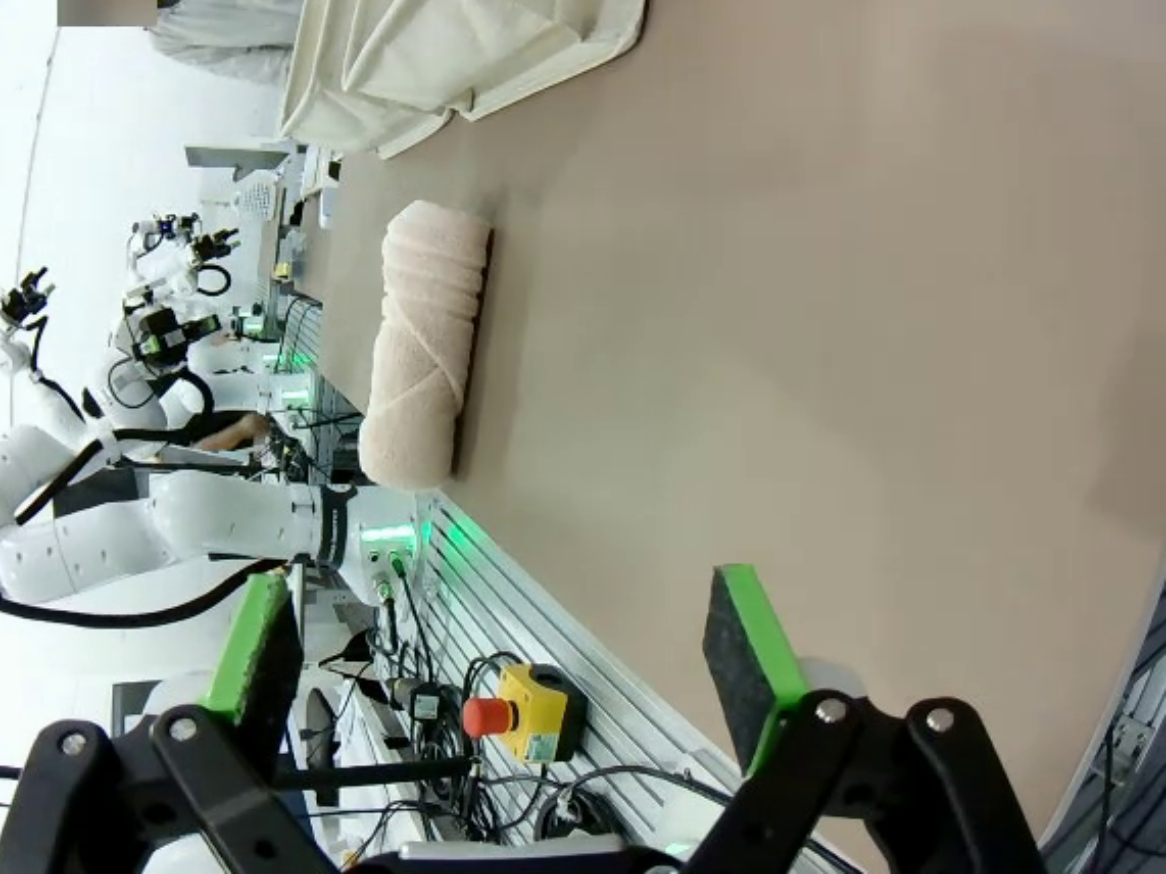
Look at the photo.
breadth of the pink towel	0.071 meters
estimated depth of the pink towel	0.537 meters
